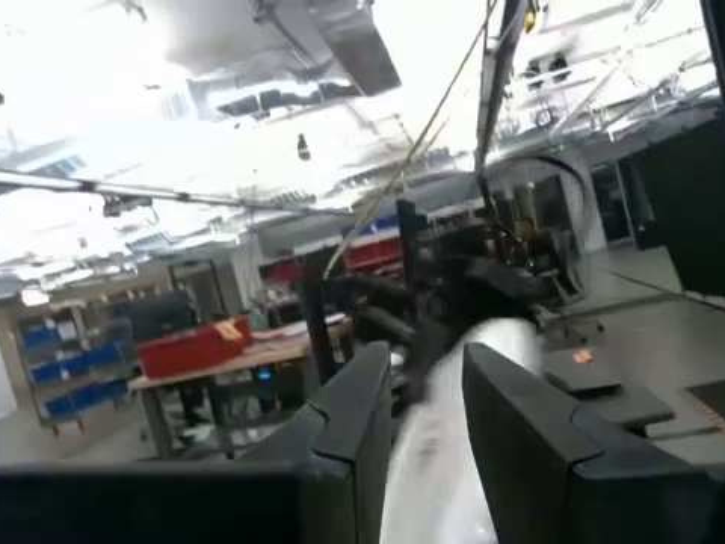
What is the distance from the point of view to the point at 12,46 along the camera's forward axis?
2.940 m

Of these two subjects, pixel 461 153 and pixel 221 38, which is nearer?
pixel 221 38

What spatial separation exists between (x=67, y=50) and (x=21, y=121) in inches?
31.61

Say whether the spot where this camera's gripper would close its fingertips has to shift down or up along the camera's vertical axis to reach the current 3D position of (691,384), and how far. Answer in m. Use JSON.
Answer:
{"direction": "down", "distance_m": 0.708}

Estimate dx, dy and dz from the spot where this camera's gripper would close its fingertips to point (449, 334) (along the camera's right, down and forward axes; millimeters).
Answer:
(54, 29, 275)

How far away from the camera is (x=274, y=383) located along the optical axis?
3344mm

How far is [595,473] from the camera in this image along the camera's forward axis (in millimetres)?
55

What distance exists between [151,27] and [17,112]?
1.217m

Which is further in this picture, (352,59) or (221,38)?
(352,59)

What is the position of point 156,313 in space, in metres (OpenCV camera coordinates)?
(-1.652, 0.335, 3.992)

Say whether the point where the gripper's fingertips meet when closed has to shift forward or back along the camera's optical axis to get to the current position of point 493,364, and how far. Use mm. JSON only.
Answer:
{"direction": "back", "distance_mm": 20}

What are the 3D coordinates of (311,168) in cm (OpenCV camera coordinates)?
(-52.6, -108.8, 519.7)

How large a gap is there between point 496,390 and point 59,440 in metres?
6.319

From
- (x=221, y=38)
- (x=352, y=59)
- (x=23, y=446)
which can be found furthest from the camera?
(x=23, y=446)

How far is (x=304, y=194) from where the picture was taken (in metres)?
5.258

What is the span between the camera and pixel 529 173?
17.427 feet

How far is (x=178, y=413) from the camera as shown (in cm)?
370.2

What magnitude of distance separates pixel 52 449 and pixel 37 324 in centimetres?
130.2

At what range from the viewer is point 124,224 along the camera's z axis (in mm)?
5163

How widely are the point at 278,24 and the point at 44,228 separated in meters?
3.428

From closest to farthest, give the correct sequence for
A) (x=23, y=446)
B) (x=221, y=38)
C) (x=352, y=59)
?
1. (x=221, y=38)
2. (x=352, y=59)
3. (x=23, y=446)

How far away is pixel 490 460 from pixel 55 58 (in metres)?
3.829

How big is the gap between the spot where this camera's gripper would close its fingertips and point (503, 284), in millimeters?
301

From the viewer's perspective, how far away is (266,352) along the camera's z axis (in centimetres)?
262.1

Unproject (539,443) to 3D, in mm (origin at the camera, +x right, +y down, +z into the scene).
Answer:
(24, 23, 64)

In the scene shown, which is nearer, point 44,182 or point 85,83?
point 85,83

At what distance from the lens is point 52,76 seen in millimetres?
3227
